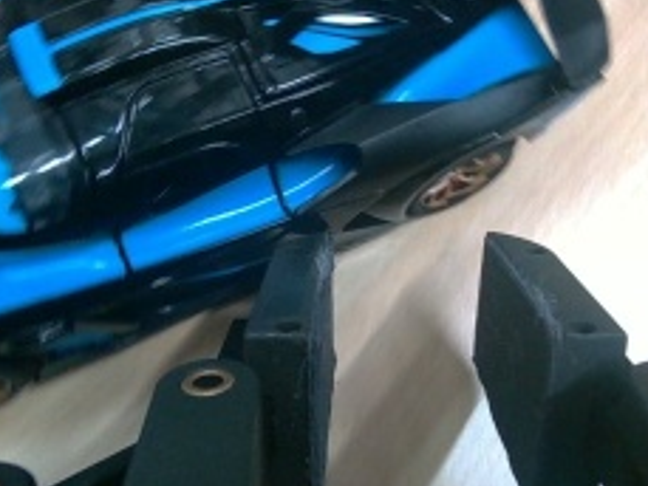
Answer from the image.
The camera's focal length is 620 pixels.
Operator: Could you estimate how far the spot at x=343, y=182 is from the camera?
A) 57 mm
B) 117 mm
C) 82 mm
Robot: C) 82 mm
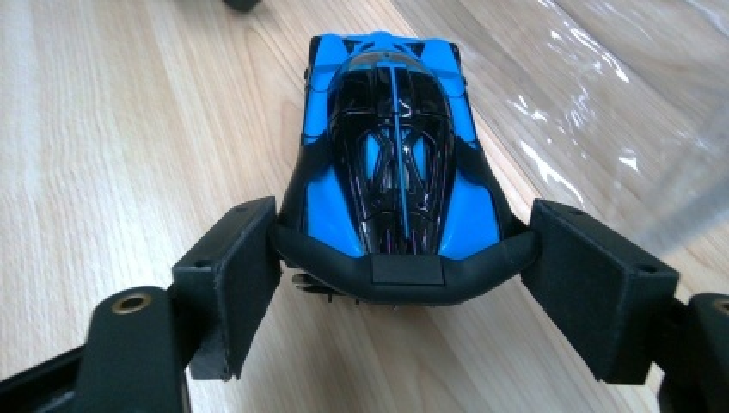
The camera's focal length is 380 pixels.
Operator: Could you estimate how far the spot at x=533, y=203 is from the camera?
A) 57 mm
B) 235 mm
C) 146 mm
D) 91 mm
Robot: D) 91 mm
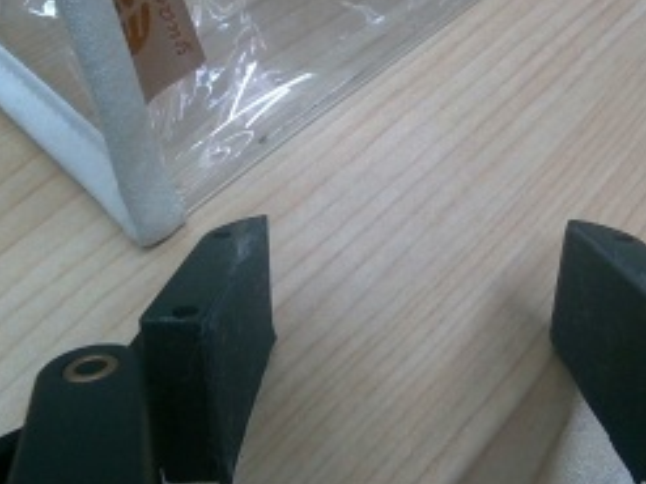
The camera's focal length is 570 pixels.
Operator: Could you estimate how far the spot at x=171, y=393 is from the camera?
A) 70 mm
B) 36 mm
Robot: A) 70 mm
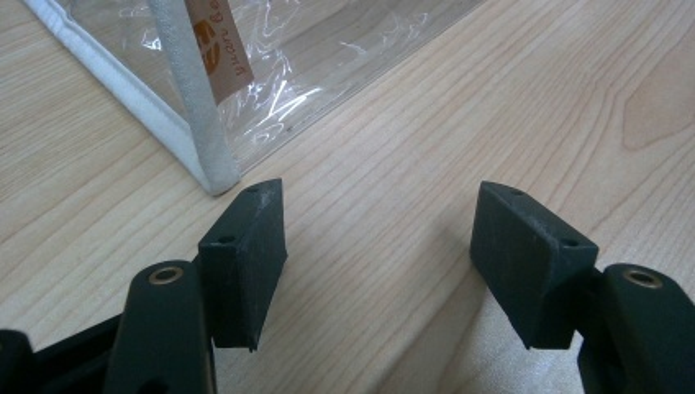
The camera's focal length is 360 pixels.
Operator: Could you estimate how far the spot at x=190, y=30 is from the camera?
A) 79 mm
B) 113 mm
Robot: A) 79 mm
